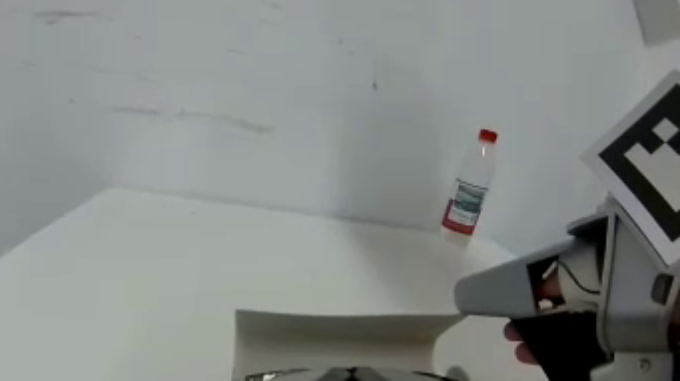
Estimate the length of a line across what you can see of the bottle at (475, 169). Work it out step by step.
Actual span ≈ 19.3 cm
Endpoints: (456, 232), (488, 131)
Span in the image = √((488 − 456)² + (232 − 131)²) = 106 px
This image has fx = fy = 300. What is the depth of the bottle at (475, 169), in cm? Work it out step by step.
Depth = focal length × actual span ÷ span in the image = 300 × 19.3 ÷ 106 = 54.6 cm
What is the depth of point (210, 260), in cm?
33.2
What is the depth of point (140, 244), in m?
0.319
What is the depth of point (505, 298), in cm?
15.9
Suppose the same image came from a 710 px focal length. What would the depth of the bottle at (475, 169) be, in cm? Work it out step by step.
Depth = focal length × actual span ÷ span in the image = 710 × 19.3 ÷ 106 = 129.3 cm
